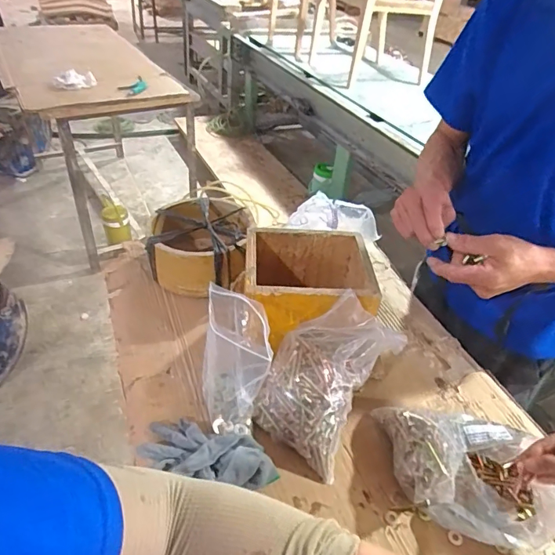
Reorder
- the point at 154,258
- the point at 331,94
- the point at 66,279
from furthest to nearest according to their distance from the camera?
the point at 331,94 > the point at 66,279 > the point at 154,258

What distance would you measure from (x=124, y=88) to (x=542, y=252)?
1777mm

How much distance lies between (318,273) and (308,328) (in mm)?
199

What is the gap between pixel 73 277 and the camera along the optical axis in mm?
2218

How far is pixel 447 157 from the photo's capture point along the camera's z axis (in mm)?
837

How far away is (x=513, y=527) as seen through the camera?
537mm

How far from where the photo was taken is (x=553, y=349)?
0.777 metres

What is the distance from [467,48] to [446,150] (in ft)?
0.570

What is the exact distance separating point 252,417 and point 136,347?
0.864 ft

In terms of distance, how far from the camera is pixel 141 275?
93.9cm

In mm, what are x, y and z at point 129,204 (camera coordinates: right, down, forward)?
(-912, -452, 2767)

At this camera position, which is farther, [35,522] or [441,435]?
[441,435]

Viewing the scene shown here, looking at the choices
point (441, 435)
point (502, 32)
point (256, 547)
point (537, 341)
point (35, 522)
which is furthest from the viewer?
point (537, 341)

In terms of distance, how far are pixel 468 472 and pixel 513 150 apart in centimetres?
49.4

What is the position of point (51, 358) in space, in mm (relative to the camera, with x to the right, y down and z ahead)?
(-911, 327, 1807)

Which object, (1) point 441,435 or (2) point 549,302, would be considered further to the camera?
(2) point 549,302

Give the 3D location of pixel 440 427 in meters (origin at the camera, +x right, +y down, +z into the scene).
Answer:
(0.236, 0.218, 0.650)

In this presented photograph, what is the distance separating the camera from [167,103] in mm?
1914

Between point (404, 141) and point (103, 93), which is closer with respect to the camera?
point (103, 93)

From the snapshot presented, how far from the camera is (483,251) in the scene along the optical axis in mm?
590

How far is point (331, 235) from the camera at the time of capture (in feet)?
2.674

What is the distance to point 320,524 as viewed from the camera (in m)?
0.295
